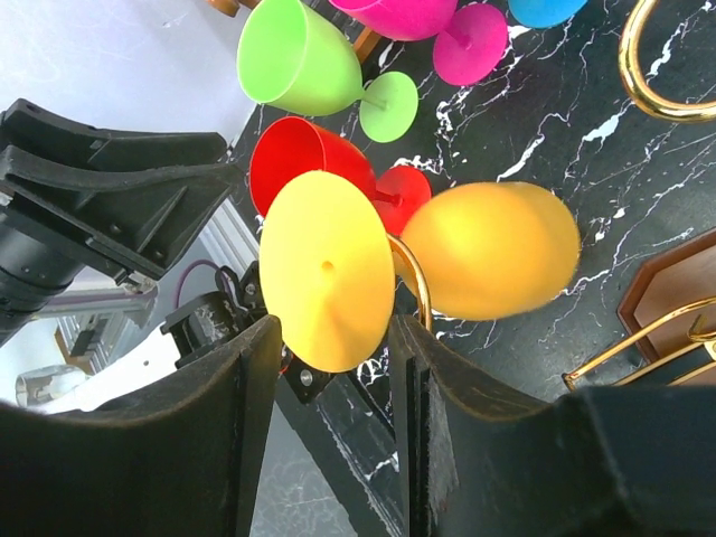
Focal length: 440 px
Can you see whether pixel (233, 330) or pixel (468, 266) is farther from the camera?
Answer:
Pixel (233, 330) is deeper.
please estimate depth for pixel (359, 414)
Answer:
Roughly 0.506 m from the viewpoint.
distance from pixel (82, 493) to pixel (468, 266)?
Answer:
Straight line: 0.193 m.
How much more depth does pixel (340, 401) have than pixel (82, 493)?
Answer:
By about 0.476 m.
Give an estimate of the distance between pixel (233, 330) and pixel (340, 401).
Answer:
I'd say 0.156 m.
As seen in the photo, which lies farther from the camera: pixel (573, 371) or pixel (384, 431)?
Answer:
Pixel (384, 431), it's more distant.
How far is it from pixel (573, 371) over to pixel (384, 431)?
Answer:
The distance is about 0.220 m.
